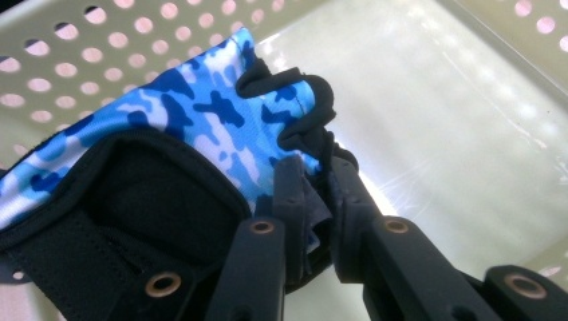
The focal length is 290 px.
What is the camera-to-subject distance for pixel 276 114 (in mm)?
91

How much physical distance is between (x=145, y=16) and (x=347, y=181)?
0.135 metres

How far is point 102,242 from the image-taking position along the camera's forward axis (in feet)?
0.255

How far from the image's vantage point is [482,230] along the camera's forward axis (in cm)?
14.8

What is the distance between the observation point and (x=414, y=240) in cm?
6.3

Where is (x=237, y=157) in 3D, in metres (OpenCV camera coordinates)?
(-0.014, -0.001, 0.089)

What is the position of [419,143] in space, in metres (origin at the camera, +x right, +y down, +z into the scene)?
(0.078, -0.009, 0.166)

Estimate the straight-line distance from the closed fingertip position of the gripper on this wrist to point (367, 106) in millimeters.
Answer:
87

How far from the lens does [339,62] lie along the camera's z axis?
18.9 cm

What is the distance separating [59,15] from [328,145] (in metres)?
0.132

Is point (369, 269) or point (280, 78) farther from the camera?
point (280, 78)

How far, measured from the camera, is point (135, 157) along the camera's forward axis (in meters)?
0.085

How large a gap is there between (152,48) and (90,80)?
0.038 m

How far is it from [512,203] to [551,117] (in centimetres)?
5.7

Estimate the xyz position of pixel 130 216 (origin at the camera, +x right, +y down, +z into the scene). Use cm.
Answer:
(-4.4, 1.6, 8.4)

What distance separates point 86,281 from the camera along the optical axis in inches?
2.95

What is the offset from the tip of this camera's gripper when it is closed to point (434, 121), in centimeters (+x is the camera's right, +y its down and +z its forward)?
(7.9, -3.0, 5.7)

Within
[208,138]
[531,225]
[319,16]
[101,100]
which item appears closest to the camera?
[208,138]

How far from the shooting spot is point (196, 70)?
0.085 m

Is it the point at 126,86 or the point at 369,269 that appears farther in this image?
the point at 126,86

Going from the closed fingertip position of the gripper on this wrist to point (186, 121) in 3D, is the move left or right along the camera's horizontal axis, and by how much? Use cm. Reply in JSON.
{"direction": "left", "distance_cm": 3.7}

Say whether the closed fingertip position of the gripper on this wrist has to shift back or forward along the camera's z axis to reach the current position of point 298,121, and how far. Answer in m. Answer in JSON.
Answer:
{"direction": "back", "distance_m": 0.020}

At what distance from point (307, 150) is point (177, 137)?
3.9cm

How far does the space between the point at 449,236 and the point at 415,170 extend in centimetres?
3.8

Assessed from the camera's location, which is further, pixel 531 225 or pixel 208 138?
pixel 531 225

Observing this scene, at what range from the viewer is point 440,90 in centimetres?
17.5

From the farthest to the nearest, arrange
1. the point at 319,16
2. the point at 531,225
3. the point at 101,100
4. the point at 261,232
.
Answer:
1. the point at 319,16
2. the point at 101,100
3. the point at 531,225
4. the point at 261,232
